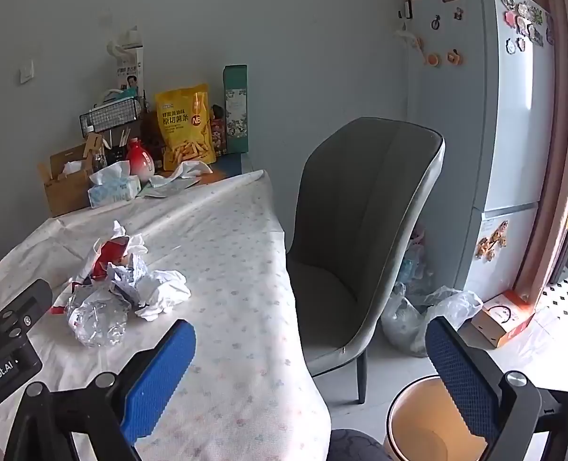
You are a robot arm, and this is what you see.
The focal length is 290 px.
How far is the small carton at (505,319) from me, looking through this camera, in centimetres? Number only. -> 95.0
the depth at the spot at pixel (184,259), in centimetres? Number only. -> 43.4
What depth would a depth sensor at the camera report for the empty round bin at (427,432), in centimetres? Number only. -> 56.0
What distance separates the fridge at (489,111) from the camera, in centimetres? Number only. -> 71.4
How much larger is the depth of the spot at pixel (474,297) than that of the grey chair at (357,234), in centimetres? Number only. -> 12.1
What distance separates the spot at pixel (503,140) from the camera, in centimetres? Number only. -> 73.3
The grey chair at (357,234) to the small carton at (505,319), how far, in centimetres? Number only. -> 88.1
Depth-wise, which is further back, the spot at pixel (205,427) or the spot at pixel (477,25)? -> spot at pixel (477,25)
